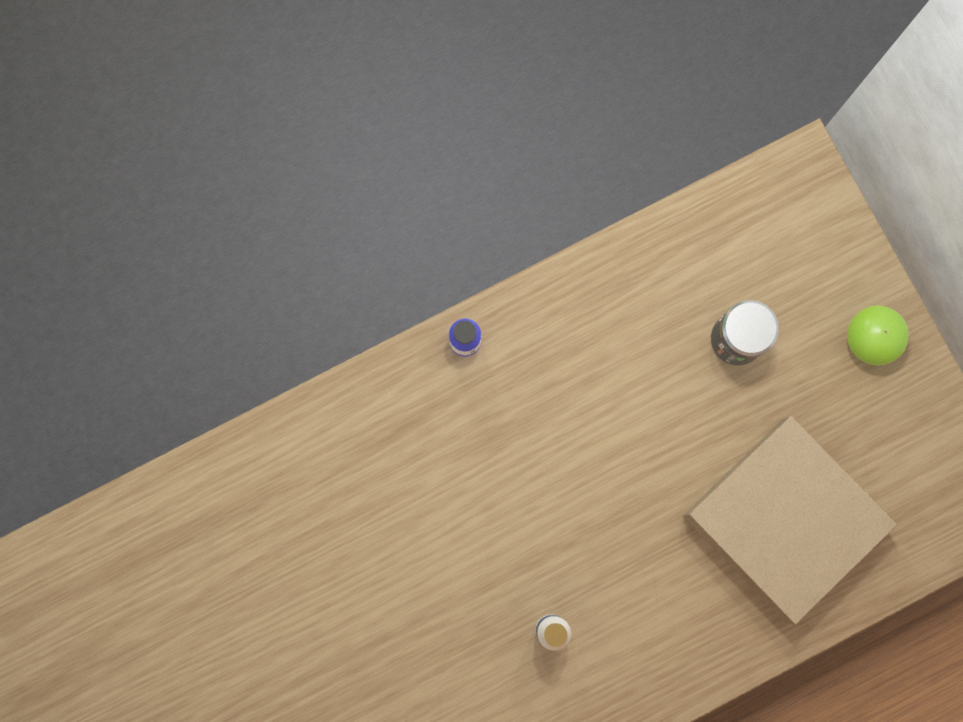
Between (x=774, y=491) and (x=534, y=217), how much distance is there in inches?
42.07

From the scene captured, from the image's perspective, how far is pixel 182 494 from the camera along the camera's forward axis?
210.7cm

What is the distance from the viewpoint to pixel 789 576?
6.656 feet

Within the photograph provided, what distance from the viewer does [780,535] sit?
6.677 feet

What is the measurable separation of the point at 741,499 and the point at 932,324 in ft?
1.239

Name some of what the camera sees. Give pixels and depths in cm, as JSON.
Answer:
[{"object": "bottle", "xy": [553, 632], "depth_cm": 197.7}, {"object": "box", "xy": [790, 521], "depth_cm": 203.8}]

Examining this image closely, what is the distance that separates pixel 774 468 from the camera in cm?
204.6

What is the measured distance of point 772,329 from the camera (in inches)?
79.77

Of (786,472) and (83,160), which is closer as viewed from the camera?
(786,472)

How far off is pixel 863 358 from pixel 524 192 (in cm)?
103.8

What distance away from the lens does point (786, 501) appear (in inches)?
80.34

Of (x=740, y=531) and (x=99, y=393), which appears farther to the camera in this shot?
(x=99, y=393)

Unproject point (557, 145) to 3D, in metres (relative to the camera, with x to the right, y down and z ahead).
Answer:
(0.146, -0.415, 2.987)

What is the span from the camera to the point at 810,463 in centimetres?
204.7

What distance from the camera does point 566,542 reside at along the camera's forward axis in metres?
2.101

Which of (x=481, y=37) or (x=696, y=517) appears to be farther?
(x=481, y=37)

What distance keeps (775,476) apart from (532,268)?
1.430 feet

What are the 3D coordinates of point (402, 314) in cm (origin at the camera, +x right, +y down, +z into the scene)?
(-15.0, -8.8, 294.6)
